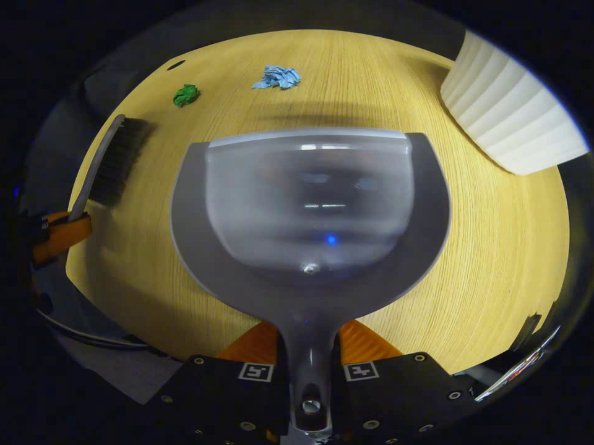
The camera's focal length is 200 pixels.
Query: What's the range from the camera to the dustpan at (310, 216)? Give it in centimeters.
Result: around 14.9 cm
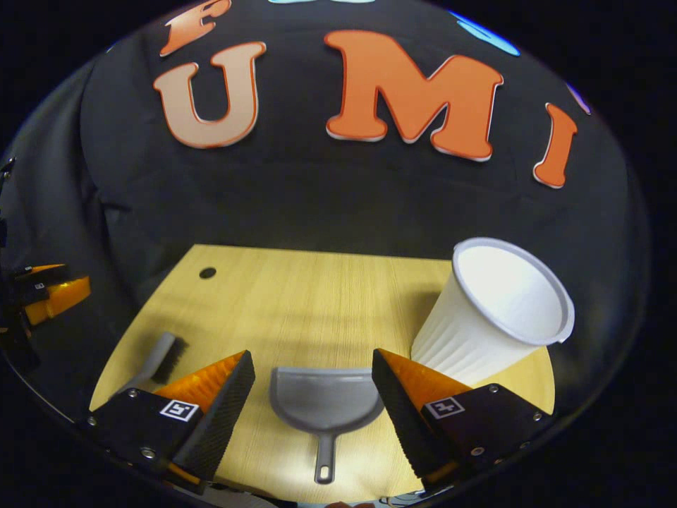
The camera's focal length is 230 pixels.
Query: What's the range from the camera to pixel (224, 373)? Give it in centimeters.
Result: around 9.6 cm
